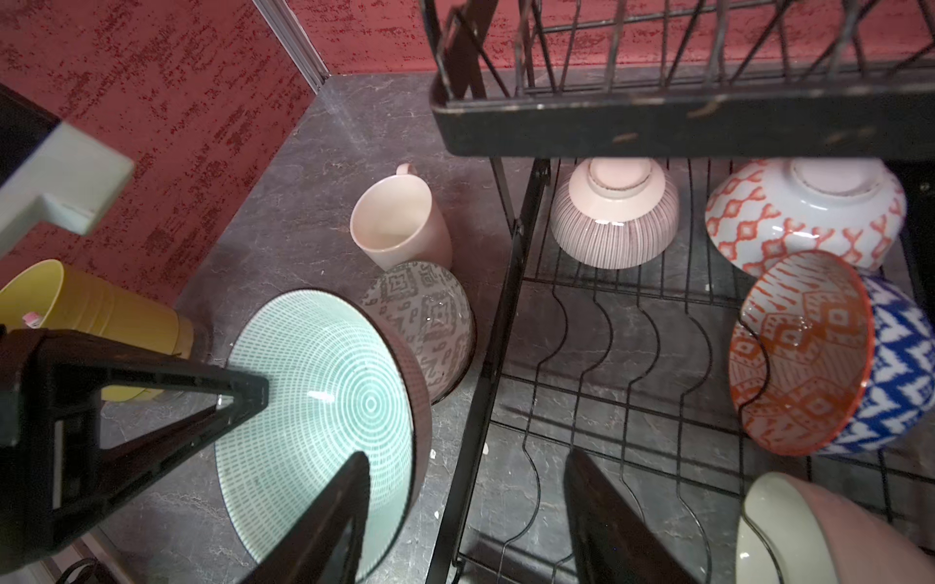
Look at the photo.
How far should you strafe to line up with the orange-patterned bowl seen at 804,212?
Right 240 mm

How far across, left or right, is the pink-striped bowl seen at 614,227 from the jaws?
Right 129 mm

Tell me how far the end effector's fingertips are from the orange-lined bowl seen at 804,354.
Approximately 280 mm

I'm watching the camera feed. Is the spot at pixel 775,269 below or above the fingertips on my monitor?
Above

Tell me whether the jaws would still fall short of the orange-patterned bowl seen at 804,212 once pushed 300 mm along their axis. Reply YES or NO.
NO

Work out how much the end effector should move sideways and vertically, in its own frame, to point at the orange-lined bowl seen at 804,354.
Right 245 mm; down 58 mm

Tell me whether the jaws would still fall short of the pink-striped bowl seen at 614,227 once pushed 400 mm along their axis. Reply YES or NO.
NO

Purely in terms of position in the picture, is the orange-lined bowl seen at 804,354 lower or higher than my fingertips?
Higher

